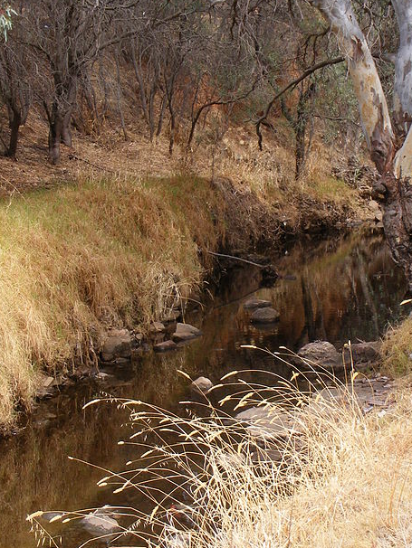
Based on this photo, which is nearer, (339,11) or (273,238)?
(339,11)

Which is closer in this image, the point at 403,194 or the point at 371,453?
the point at 371,453

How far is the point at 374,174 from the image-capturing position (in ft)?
31.3

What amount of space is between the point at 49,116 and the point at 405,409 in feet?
32.6

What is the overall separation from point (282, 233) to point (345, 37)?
7.41 meters

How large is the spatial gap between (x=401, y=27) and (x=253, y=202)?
6.26 m

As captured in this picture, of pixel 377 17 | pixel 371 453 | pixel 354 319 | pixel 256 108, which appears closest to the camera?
pixel 371 453

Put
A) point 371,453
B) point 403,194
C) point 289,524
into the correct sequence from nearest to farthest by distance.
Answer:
point 289,524 < point 371,453 < point 403,194

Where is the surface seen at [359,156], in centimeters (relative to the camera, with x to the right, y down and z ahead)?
(426, -326, 1997)

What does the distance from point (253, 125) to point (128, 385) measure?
45.0 feet

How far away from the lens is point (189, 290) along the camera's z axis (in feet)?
37.1

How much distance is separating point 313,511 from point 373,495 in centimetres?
31

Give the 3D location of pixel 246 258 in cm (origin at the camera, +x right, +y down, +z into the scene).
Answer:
(79, -31, 1399)

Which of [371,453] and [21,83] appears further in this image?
[21,83]

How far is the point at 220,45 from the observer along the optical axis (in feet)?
48.4

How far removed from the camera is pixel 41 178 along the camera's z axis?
12810 mm

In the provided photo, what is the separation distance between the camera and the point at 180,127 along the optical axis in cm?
1849

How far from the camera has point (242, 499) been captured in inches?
157

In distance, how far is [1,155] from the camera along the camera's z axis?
1343cm

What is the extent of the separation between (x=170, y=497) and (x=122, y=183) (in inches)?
274

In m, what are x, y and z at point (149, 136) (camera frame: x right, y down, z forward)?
(-1.36, -3.34, 17.46)

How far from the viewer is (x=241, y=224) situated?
1429 centimetres

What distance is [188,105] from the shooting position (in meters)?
18.9
